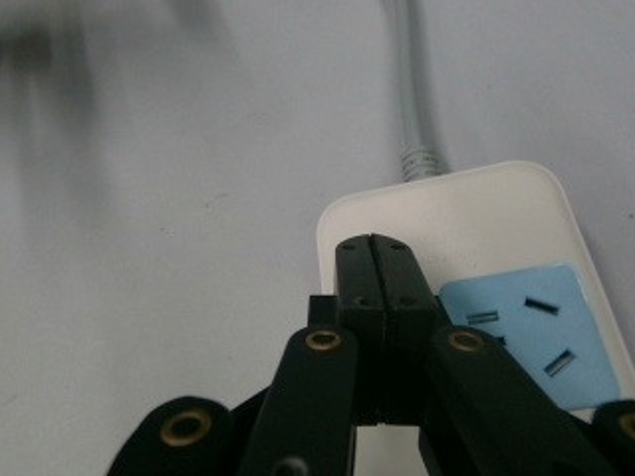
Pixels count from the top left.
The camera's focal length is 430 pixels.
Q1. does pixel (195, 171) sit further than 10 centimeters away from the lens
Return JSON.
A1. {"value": true}

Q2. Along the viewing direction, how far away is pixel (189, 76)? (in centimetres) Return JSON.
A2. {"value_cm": 21.5}

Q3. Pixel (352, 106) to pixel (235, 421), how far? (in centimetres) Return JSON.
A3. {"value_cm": 15.1}

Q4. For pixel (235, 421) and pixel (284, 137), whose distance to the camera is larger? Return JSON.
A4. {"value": "pixel (284, 137)"}

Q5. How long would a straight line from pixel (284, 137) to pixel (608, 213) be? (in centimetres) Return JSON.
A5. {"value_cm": 12.3}

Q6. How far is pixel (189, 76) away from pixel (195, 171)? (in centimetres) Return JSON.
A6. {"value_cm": 5.8}

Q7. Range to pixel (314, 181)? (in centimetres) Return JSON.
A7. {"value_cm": 17.2}

